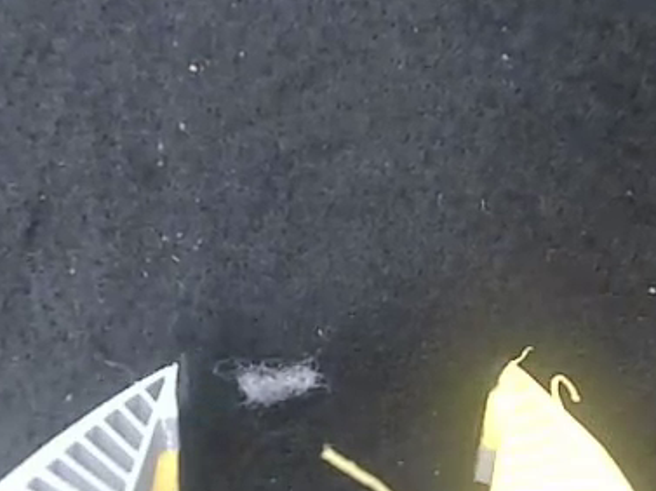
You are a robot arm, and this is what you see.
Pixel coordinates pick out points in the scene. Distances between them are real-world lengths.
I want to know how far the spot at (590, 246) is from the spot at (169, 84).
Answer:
3.0 in
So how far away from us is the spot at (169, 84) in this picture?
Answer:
5.0 in
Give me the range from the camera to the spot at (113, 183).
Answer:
5.0 in
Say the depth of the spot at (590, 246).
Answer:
5.5 in
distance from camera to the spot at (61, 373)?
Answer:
5.0 in
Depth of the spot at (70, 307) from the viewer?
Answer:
5.0 in
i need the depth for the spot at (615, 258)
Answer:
5.5 in
